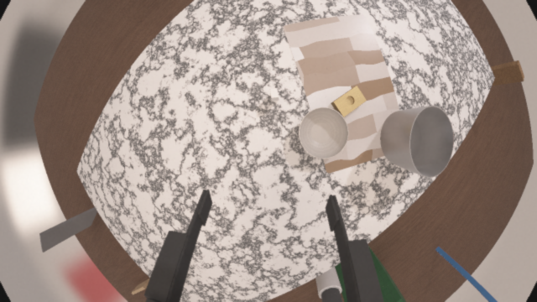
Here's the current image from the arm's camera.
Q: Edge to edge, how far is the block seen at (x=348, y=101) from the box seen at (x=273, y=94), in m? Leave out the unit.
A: 0.139
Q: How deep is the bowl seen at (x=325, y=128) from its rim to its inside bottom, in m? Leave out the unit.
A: 0.043
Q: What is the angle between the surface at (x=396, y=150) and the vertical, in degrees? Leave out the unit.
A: 1
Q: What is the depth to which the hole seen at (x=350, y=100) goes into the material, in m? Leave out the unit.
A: 0.009
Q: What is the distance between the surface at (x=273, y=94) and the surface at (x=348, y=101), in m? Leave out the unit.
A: 0.197
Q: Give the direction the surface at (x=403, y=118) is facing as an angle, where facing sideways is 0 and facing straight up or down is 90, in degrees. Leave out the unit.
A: 1
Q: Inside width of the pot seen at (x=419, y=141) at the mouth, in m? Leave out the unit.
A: 0.167
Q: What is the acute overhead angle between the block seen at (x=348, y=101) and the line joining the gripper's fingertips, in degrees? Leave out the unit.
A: 38
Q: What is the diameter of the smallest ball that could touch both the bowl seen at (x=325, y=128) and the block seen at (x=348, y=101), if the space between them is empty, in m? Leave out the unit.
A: 0.009
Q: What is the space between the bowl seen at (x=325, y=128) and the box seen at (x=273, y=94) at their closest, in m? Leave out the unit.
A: 0.077
